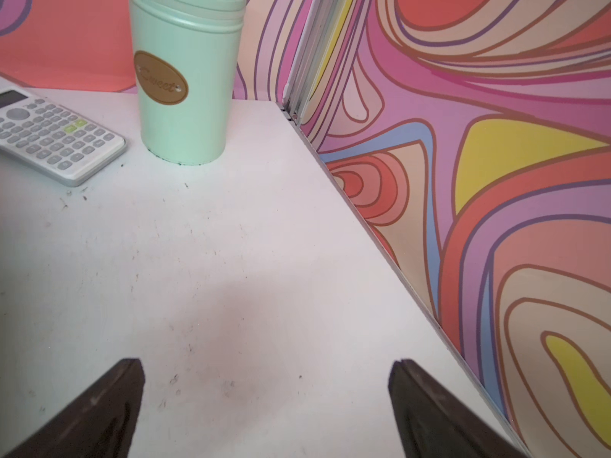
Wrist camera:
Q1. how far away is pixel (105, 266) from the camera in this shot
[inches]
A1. It's 7.7 in away.

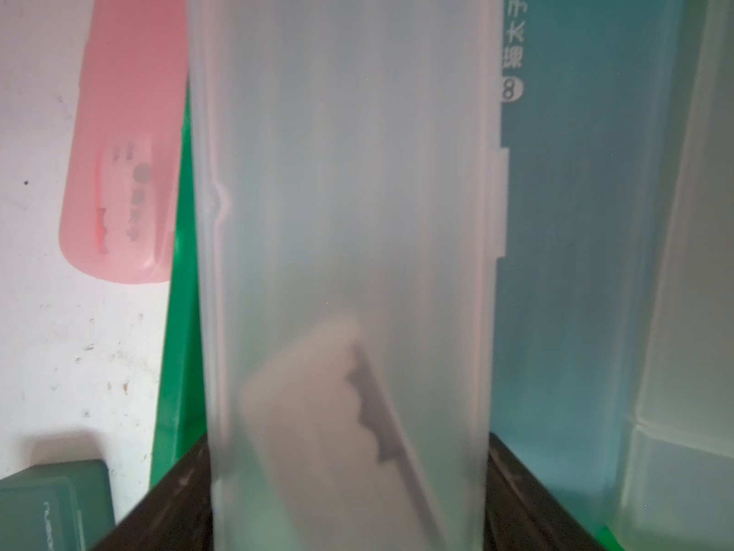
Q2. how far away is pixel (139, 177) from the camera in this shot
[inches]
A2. It's 6.8 in away.

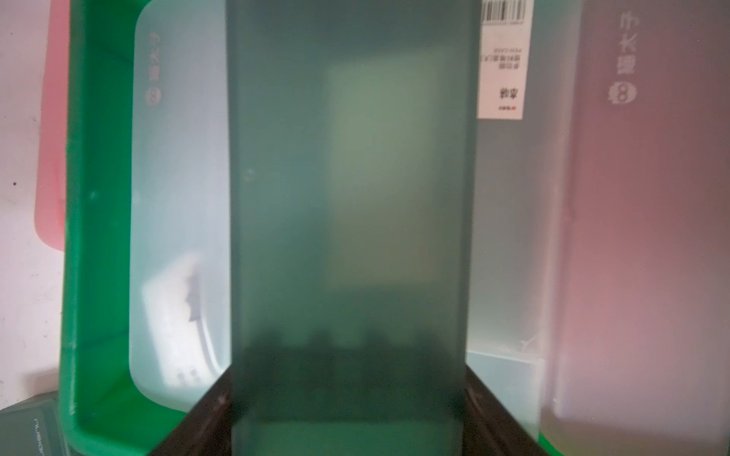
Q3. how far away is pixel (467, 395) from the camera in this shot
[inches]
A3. It's 3.2 in away.

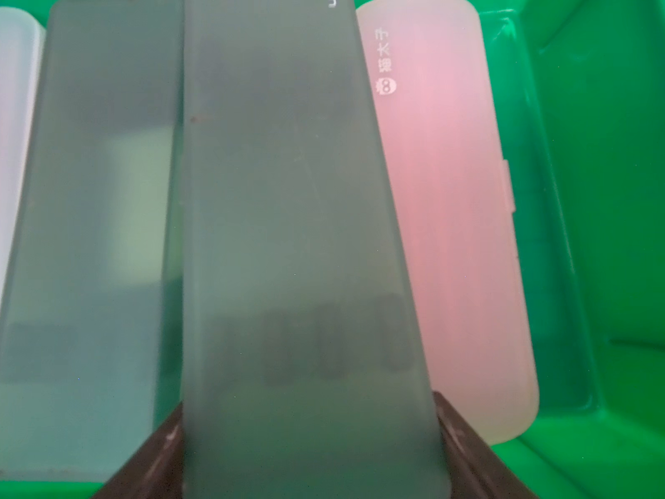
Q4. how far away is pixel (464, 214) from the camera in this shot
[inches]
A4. It's 5.6 in away.

